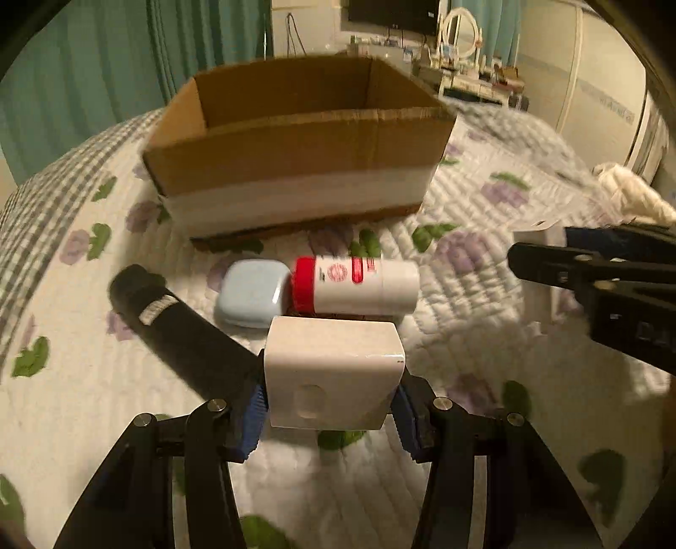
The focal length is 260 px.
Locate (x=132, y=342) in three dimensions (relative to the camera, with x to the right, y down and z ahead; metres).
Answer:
(-0.138, 0.037, 0.143)

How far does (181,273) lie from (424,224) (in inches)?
8.46

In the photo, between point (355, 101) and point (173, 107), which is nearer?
point (173, 107)

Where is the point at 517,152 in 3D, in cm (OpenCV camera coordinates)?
(24.6, -17.9, 23.5)

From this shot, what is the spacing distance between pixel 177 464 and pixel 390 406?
4.63 inches

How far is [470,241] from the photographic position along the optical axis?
18.0 cm

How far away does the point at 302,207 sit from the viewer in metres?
0.18

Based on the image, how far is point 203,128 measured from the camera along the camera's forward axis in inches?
9.34

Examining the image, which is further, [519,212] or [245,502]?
[519,212]

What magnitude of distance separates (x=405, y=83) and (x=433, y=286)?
0.642 ft

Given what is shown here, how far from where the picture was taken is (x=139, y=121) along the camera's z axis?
0.32m

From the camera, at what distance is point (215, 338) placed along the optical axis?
0.473 feet

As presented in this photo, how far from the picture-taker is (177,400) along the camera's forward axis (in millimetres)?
124

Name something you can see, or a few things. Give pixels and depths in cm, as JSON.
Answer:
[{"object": "red cap", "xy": [304, 285], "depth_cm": 14.9}, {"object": "black cylinder", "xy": [186, 338], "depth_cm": 13.8}, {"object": "pale blue case", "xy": [252, 298], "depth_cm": 16.0}, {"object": "white square charger block", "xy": [332, 372], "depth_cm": 8.7}, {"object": "open cardboard box", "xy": [296, 169], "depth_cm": 15.2}]

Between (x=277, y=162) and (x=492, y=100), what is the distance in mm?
2424

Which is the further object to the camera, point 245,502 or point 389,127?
point 389,127

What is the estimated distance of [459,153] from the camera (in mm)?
266

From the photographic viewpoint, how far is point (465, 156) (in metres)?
0.26
